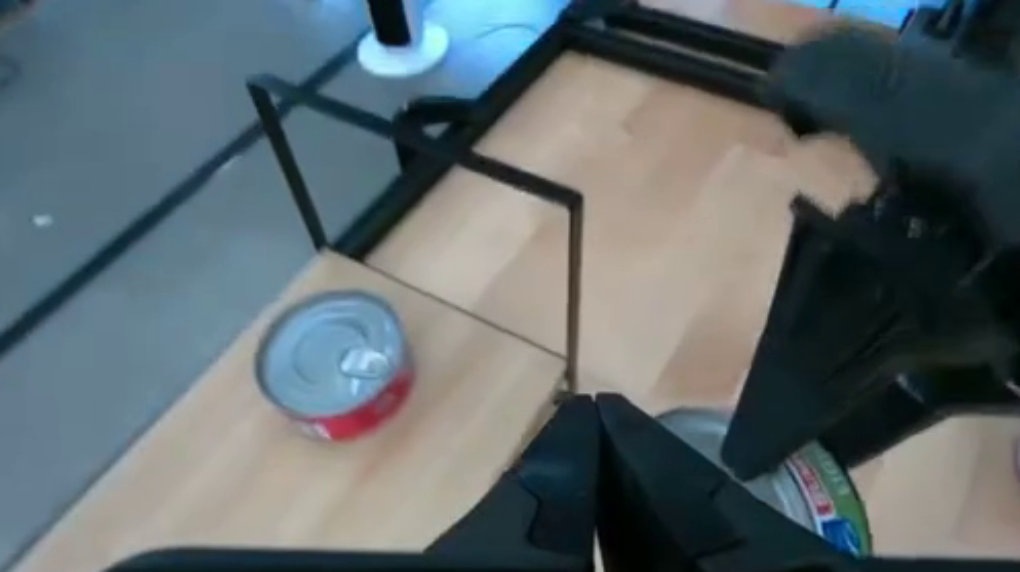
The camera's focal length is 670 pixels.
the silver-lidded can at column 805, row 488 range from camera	188 mm
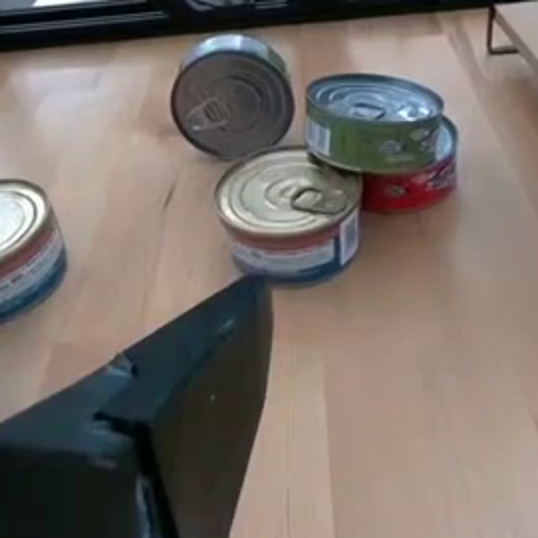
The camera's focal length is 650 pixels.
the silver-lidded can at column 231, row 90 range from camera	450 mm
